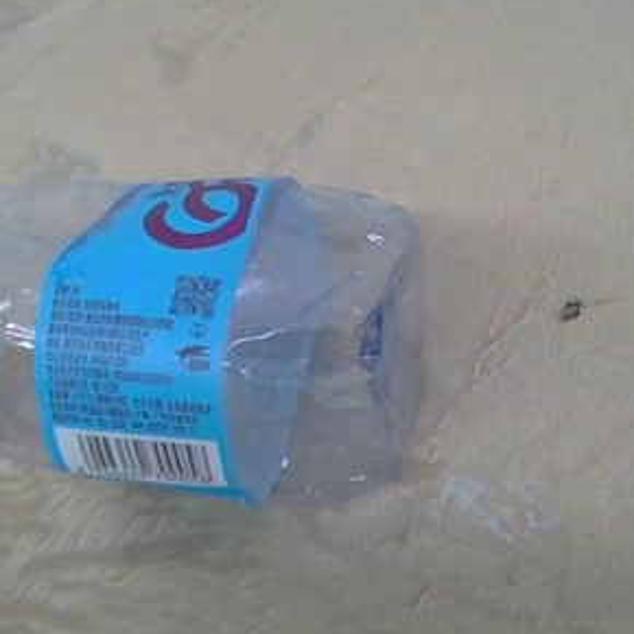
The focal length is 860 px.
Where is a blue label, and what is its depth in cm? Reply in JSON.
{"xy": [141, 291], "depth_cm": 15.5}
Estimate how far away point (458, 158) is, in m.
0.24
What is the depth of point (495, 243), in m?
0.22
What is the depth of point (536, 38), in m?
0.27
